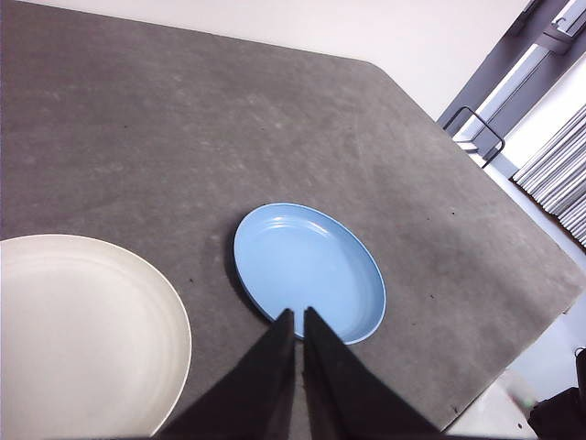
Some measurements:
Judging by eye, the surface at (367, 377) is 8.4 cm from the camera.
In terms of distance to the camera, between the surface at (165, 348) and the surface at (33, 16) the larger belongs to the surface at (33, 16).
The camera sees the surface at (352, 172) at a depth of 73.0 cm.
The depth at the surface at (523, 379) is 56.4 cm.
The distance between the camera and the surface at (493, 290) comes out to 68.5 cm.
